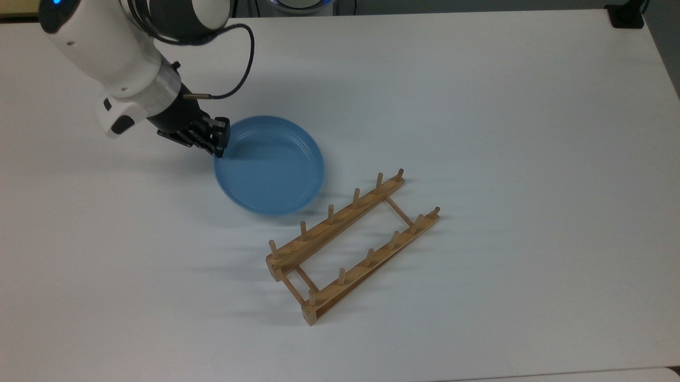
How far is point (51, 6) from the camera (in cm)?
52.4
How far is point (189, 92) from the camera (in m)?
0.701
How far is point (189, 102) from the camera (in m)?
0.694
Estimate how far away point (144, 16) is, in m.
0.572
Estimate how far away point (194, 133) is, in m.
0.742
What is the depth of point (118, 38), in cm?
55.7
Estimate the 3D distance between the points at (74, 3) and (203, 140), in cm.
28.9
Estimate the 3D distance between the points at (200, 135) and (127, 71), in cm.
18.0
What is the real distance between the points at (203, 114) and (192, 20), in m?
0.202
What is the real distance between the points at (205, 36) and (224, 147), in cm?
27.3
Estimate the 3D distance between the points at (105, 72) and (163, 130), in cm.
14.5
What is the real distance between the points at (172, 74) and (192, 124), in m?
0.102
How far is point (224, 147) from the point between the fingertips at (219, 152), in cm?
1.9
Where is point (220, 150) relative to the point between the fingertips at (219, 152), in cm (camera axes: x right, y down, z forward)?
0.9, 0.0, -2.3
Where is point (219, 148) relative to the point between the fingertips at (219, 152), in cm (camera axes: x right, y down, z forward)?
0.8, -0.3, -2.7
